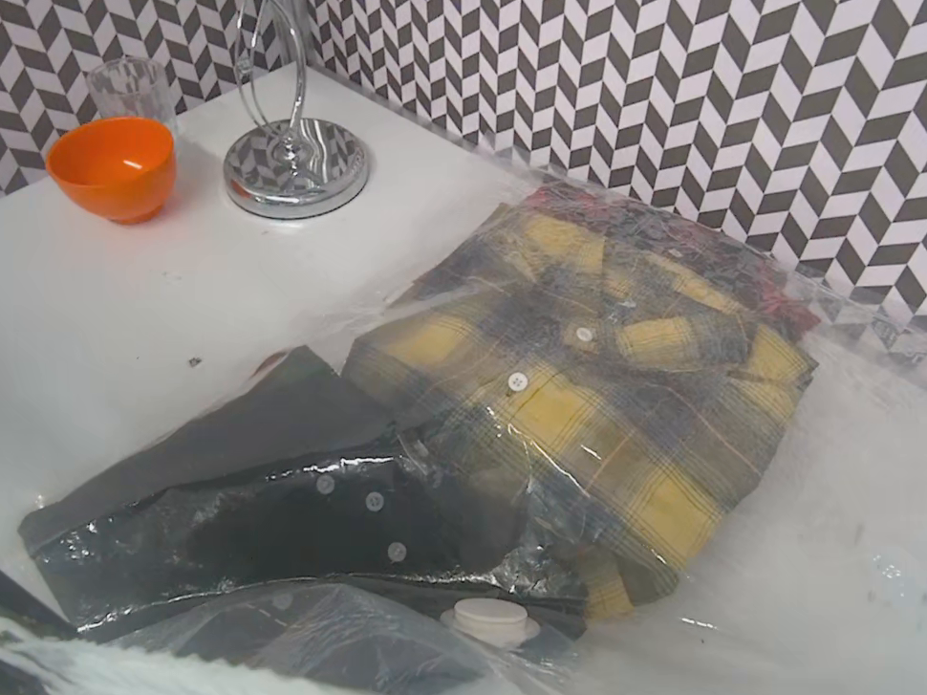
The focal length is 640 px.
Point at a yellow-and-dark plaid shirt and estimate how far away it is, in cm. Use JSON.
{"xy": [598, 379], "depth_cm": 42.0}
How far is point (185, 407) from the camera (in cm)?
48.6
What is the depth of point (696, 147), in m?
0.557
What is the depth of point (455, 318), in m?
0.457
